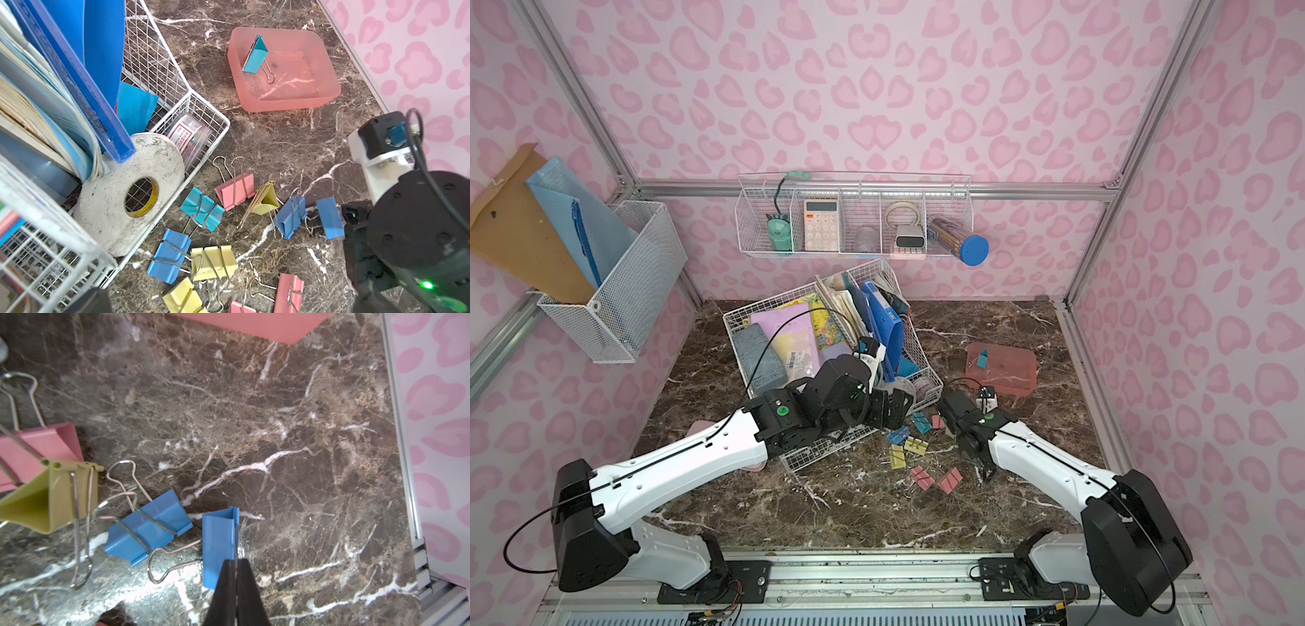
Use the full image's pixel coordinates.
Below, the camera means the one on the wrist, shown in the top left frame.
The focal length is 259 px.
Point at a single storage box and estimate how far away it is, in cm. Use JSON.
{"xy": [286, 101], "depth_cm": 42.5}
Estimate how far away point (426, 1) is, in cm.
49.7
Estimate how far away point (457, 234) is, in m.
0.130
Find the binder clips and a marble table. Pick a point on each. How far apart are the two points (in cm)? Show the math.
Binder clips: pixel (213, 263), depth ≈ 30.6 cm
Marble table: pixel (271, 141), depth ≈ 41.0 cm
Gap in the image plane ≈ 16.4 cm
Depth gap = 41.0 − 30.6 = 10.4 cm
Distance = √(gap in the image plane² + depth gap²) = √(16.4² + 10.4²) = 19.4 cm
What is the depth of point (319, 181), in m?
0.412
